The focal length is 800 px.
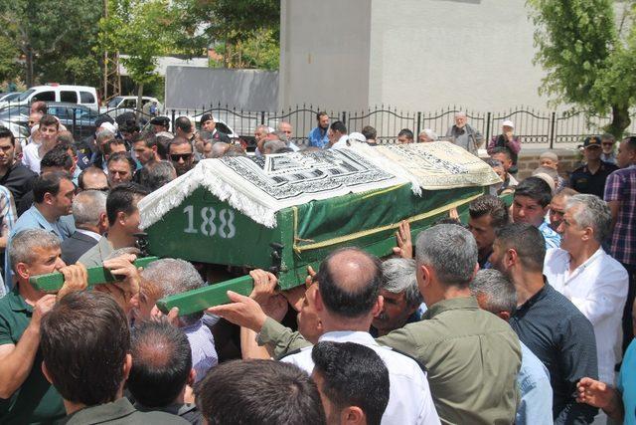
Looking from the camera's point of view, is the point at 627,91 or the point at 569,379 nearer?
the point at 569,379

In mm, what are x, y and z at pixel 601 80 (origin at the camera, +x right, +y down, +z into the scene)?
(4136, -1927, 11734)

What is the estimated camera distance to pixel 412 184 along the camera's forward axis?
5012 millimetres

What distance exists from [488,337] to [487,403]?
257 mm

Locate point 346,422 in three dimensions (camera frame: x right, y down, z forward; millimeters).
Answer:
(85, 628, 2412)

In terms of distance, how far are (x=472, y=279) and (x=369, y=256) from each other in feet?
2.03

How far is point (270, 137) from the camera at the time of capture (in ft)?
32.4

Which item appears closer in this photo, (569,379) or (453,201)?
(569,379)

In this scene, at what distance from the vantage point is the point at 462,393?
3057 mm

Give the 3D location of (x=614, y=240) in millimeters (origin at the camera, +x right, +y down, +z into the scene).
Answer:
(2481, 233, 6730)

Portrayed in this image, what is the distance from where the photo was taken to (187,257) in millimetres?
4125

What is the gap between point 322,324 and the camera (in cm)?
315

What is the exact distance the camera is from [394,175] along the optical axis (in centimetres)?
500

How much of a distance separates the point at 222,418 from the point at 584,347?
7.50ft

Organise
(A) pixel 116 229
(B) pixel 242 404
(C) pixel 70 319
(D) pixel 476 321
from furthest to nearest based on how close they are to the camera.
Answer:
1. (A) pixel 116 229
2. (D) pixel 476 321
3. (C) pixel 70 319
4. (B) pixel 242 404

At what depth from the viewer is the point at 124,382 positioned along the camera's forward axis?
2.65m

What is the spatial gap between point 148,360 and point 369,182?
2192mm

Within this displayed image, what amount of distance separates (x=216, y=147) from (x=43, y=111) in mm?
4151

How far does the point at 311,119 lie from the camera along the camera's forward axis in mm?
18047

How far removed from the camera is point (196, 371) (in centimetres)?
360

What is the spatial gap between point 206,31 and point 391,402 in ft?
80.6

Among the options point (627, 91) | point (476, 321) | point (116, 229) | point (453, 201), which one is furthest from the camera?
point (627, 91)

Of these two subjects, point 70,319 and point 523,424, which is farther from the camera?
point 523,424
